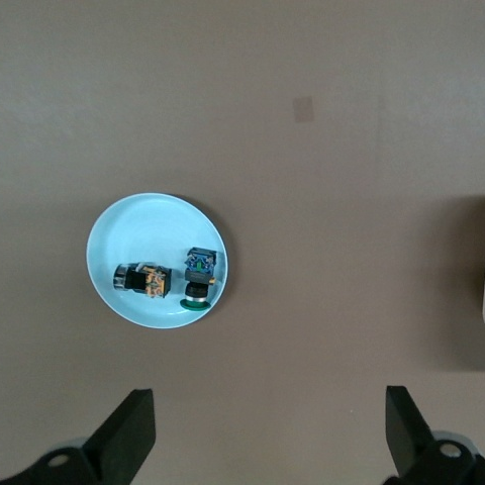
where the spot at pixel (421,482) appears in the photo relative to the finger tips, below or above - below
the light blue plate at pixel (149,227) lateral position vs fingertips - left 18.8cm
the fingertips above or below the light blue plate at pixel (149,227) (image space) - below
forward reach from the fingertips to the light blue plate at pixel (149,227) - 36.4cm
